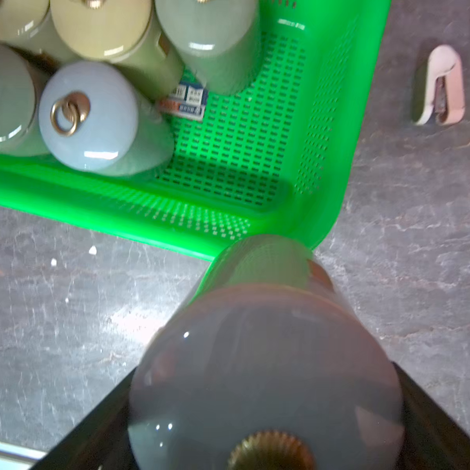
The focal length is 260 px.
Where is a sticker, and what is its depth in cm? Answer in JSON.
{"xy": [187, 100], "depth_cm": 29.1}
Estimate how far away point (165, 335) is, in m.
0.07
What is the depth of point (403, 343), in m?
0.30
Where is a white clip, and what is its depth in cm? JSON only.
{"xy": [440, 85], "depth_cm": 26.3}
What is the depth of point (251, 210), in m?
0.29
